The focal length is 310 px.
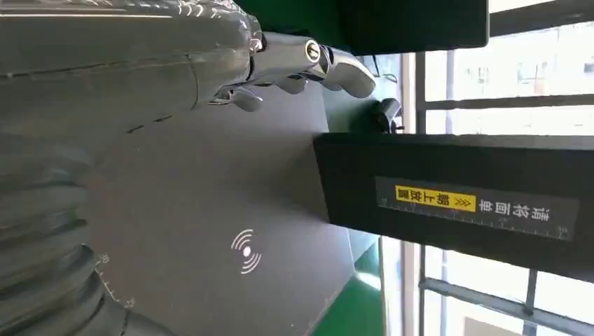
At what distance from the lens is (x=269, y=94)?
0.584 feet

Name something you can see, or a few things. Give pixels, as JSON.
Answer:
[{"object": "plate", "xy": [211, 211]}]

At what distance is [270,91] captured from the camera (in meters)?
0.178
